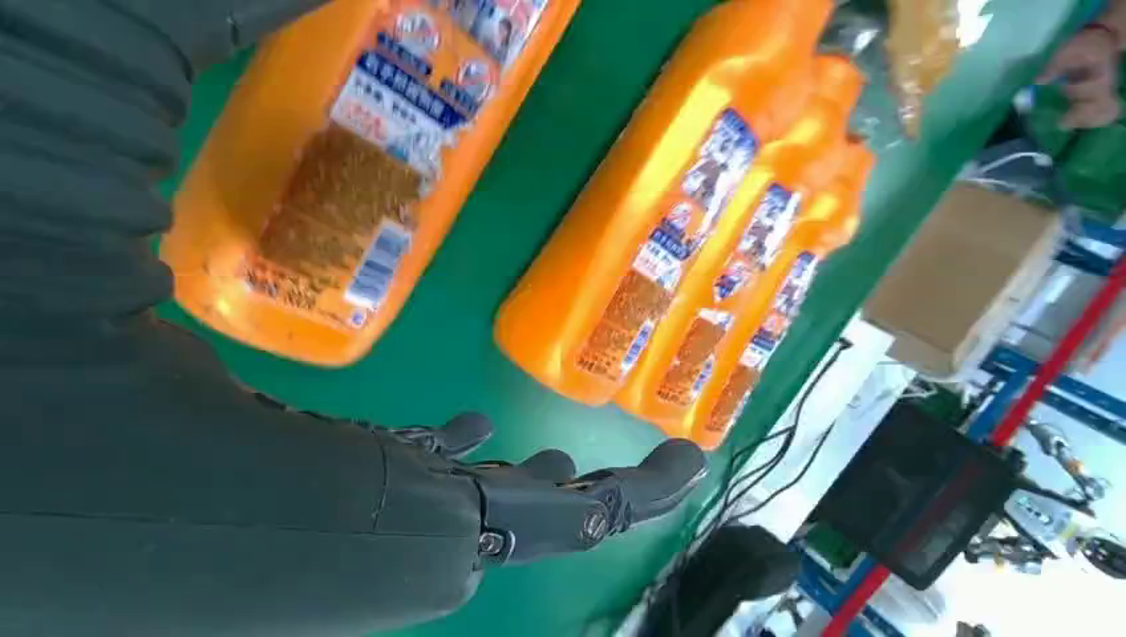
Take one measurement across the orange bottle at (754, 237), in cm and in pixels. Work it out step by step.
Real size: about 26.3 cm
Edge pixels: (648, 421), (854, 68)
Apparent size = sqrt((854 - 648)^2 + (421 - 68)^2) = 409 px
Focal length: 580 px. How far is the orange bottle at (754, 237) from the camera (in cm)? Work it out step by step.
Distance = focal length * real size / apparent size = 580 * 26.3 / 409 = 37.3 cm
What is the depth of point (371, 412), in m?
0.327
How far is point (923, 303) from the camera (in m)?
0.711
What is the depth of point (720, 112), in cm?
30.1
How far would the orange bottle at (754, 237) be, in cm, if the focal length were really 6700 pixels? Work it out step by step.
Distance = focal length * real size / apparent size = 6700 * 26.3 / 409 = 430.8 cm
